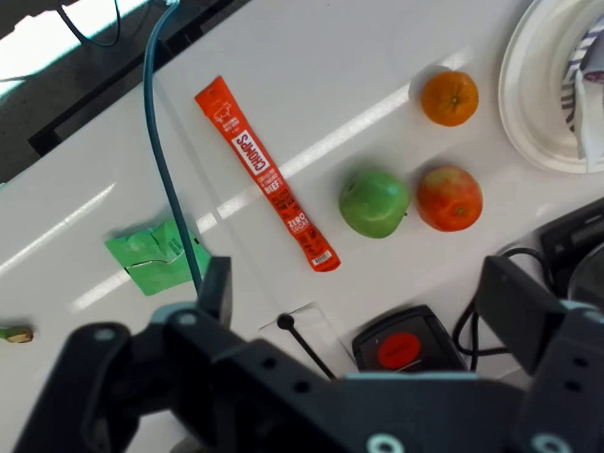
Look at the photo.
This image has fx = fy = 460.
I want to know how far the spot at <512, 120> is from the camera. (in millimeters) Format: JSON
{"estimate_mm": 488}
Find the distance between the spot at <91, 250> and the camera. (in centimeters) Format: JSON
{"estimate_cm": 51.8}
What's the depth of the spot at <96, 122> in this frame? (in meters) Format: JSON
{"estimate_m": 0.458}
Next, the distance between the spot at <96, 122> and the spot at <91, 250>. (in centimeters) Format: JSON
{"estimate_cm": 15.1}
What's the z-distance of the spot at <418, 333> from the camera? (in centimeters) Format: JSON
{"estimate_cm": 55.1}
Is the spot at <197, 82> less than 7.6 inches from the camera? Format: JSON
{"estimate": false}
